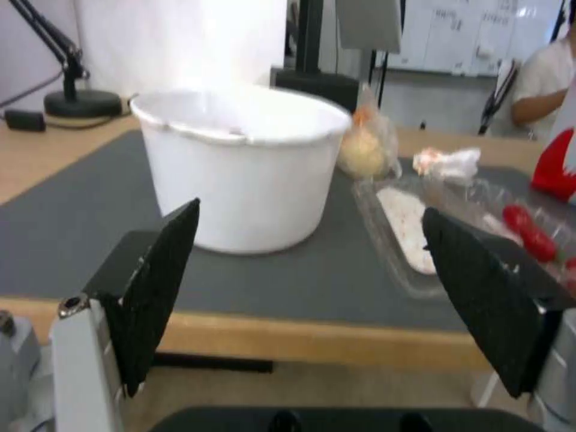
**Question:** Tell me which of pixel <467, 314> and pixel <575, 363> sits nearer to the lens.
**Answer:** Pixel <575, 363>

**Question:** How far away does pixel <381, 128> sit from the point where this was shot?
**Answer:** Approx. 44.6 cm

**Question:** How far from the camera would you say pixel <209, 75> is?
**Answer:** Approx. 79.5 cm

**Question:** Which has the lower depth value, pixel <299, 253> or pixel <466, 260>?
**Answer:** Pixel <466, 260>

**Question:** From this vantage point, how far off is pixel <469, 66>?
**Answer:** Approx. 267.6 cm

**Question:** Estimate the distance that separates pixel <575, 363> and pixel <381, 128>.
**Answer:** Approx. 40.7 cm

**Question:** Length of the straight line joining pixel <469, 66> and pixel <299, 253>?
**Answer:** Approx. 311.1 cm

